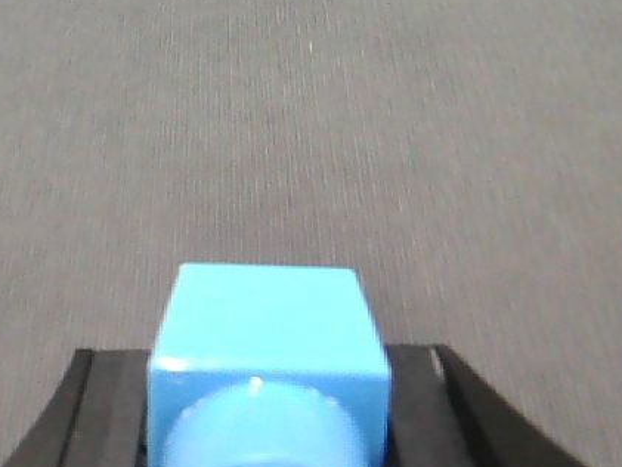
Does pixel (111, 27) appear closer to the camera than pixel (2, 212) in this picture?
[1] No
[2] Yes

1

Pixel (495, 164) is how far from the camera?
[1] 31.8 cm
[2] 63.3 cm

1

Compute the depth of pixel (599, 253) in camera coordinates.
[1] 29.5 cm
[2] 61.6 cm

1

